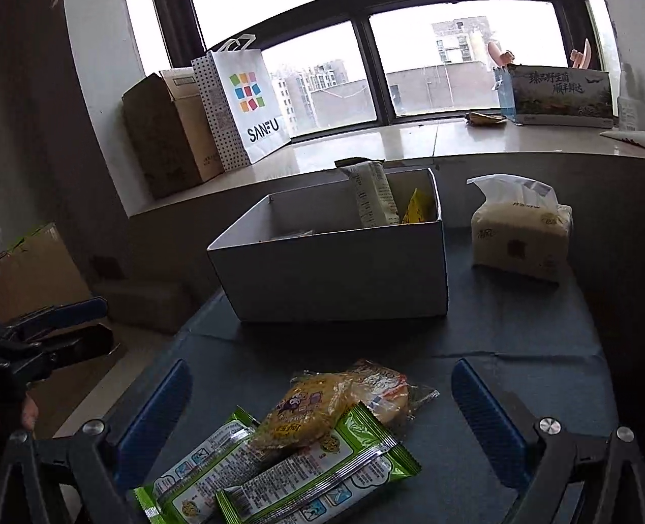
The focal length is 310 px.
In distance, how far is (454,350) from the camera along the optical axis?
29.3 centimetres

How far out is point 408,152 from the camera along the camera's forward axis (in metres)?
0.539

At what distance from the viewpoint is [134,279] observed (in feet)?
3.451

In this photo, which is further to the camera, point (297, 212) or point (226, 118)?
point (226, 118)

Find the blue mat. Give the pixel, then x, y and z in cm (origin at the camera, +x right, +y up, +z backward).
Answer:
[527, 366], at (19.8, -9.9, -24.3)

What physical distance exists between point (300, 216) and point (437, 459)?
44.2cm

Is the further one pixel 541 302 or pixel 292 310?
pixel 292 310

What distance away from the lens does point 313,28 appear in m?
0.875

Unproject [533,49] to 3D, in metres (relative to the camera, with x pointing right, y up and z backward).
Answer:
(0.685, 0.696, -0.661)

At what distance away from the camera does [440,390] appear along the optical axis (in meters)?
0.258

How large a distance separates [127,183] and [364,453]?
1.031 meters

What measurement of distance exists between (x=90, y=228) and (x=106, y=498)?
4.448 feet

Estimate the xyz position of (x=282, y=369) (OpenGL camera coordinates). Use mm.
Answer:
(-44, -121, -335)

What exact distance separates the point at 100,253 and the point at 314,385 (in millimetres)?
1268

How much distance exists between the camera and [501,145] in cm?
46.7

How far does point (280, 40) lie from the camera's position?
937 millimetres

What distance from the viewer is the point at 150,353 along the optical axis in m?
0.844

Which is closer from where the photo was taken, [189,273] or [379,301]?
[379,301]
